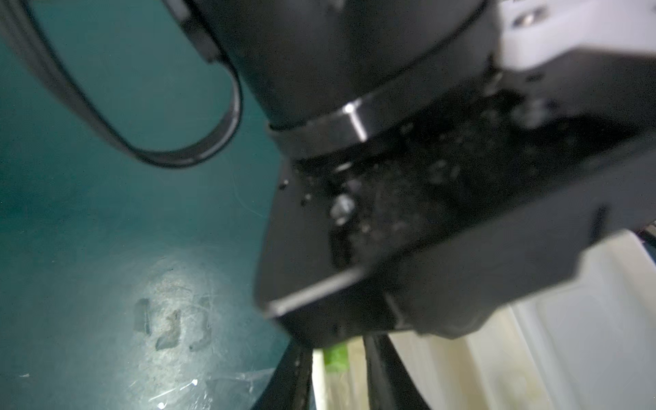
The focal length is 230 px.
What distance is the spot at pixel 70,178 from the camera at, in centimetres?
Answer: 22.5cm
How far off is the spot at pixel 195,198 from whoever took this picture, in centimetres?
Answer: 22.1cm
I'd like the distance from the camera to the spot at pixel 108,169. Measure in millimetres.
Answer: 229mm
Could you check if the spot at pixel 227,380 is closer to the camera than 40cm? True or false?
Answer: true
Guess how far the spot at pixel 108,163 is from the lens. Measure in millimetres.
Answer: 231mm
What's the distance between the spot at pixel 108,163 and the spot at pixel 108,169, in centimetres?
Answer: 0.7cm
